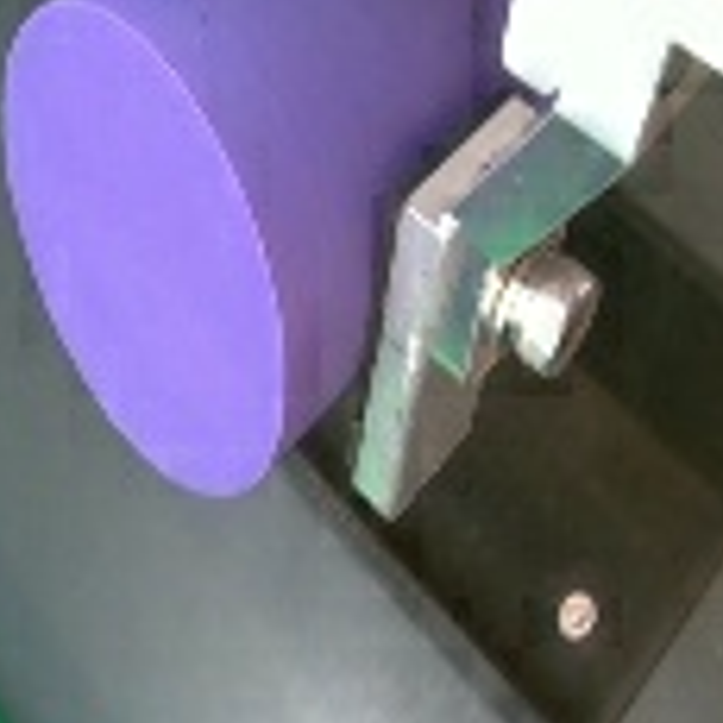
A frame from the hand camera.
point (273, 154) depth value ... 11.1 cm
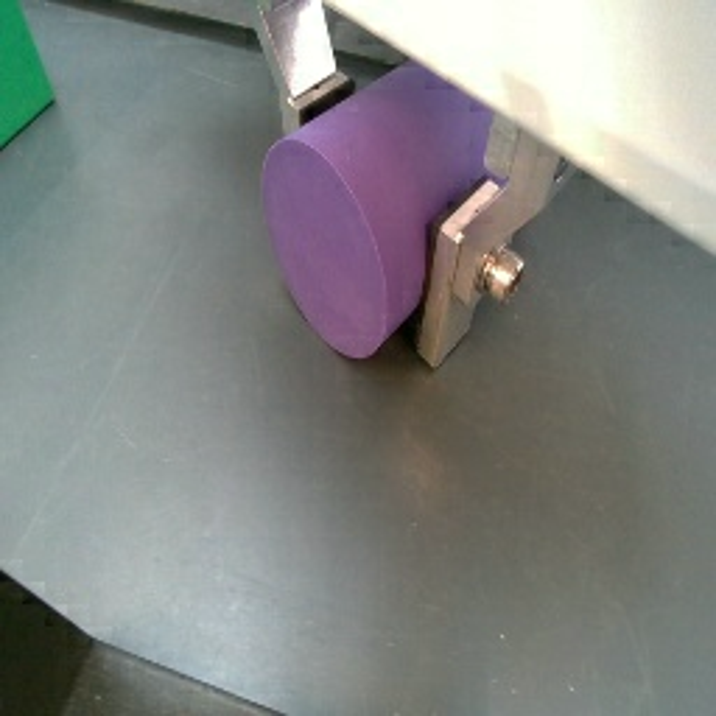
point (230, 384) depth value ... 12.9 cm
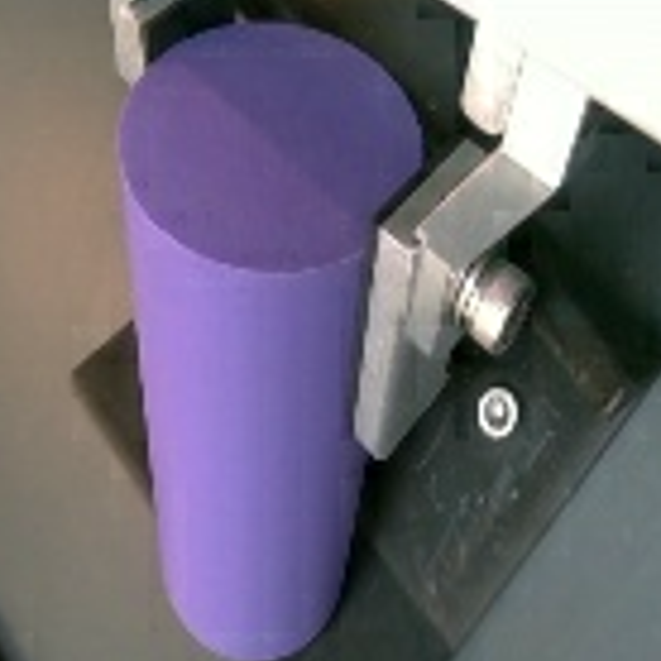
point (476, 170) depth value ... 10.9 cm
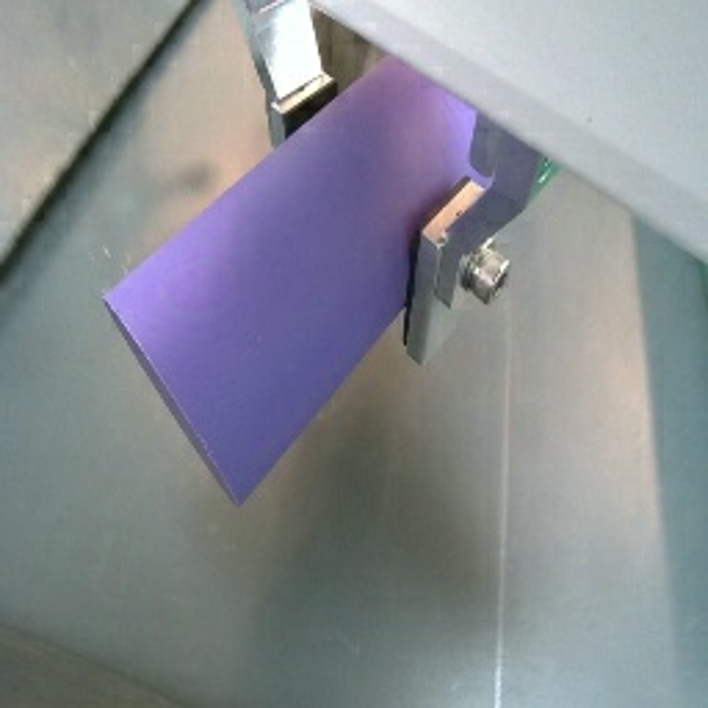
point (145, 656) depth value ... 14.2 cm
